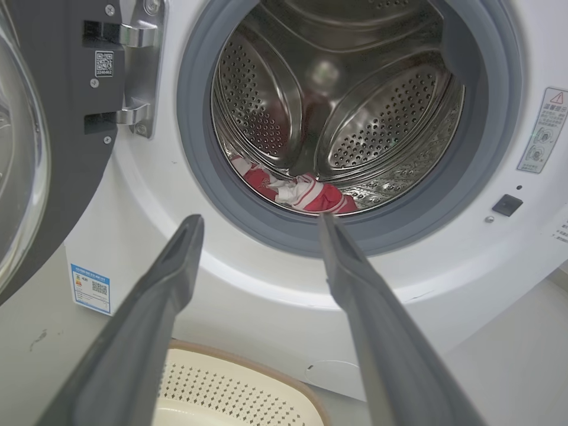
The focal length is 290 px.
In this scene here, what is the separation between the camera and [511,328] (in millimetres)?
970

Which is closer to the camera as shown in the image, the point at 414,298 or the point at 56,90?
the point at 56,90

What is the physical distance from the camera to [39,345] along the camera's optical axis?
18.72 inches

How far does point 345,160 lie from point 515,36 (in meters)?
0.510

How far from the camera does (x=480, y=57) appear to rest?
10.42 inches

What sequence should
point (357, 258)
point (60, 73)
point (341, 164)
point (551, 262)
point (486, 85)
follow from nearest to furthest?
point (357, 258) → point (60, 73) → point (486, 85) → point (551, 262) → point (341, 164)

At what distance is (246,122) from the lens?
708 mm

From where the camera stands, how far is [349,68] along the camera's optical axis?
2.071 feet

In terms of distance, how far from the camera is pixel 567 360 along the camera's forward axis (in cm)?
93.7

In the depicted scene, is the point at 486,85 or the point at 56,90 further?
the point at 486,85

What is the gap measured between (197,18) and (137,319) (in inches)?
11.39

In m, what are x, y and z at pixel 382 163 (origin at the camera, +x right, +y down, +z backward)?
(0.245, -0.125, -0.749)

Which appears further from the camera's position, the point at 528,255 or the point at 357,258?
the point at 528,255

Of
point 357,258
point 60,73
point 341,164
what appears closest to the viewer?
point 357,258

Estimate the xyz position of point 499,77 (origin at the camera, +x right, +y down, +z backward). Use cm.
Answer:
(19.1, -12.1, -26.3)

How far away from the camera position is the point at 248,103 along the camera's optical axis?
0.681 meters

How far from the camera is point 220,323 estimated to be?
49.0 cm

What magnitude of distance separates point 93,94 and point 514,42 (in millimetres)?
362

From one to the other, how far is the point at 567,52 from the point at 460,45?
0.084 metres

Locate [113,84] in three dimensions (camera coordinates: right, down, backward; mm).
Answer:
(-154, -116, -250)

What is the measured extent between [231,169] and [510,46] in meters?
0.337

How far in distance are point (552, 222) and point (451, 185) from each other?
4.26 inches

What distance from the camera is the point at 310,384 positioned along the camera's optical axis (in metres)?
0.569
